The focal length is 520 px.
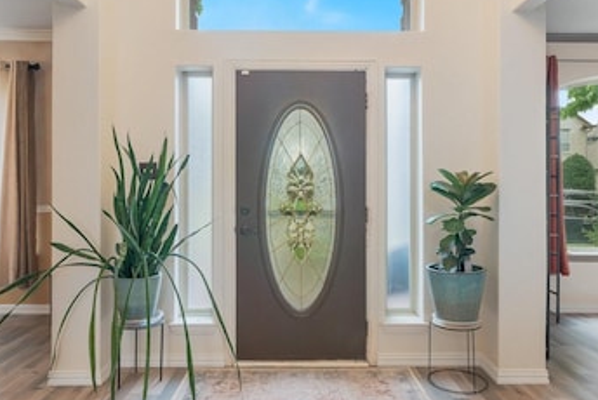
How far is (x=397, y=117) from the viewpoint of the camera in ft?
11.9

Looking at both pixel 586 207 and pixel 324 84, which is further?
pixel 586 207

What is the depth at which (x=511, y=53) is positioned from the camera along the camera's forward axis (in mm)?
3183

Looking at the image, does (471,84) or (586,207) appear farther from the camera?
(586,207)

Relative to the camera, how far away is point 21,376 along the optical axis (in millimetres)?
3389

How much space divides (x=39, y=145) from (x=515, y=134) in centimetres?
409

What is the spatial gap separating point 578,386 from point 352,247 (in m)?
1.62

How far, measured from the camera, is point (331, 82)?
3.48 m

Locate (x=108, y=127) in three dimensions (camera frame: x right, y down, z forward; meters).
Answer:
(-1.23, -0.47, 3.36)

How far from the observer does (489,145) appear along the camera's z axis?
3.37 metres

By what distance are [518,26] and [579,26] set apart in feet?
5.78

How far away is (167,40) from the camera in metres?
3.43

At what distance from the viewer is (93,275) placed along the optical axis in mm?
3240

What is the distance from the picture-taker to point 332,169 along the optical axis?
353 cm

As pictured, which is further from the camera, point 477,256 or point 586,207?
point 586,207

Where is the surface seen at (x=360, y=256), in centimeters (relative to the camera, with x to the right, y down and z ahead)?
(42, 38, 352)

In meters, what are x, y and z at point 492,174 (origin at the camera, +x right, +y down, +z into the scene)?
(1.25, -0.17, 3.30)

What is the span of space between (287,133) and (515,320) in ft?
6.27

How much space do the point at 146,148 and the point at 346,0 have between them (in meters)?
1.73

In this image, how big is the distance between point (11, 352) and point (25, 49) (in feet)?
8.87

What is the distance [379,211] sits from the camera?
3.49 m
